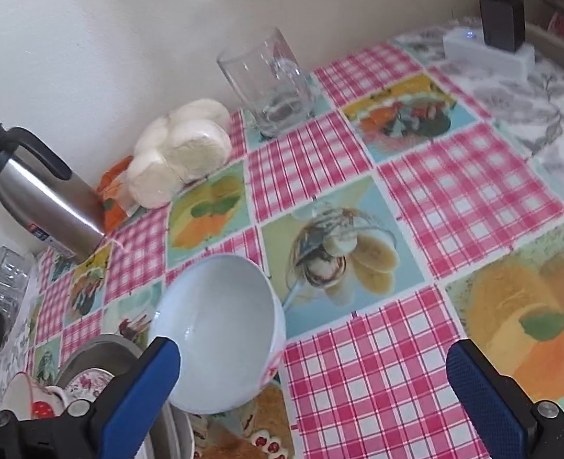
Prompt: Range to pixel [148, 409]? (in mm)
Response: 81

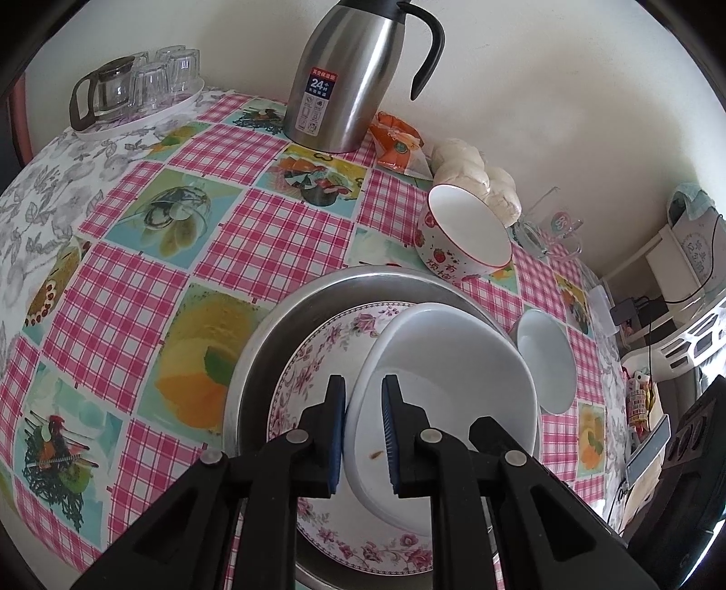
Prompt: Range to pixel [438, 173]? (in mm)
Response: 345

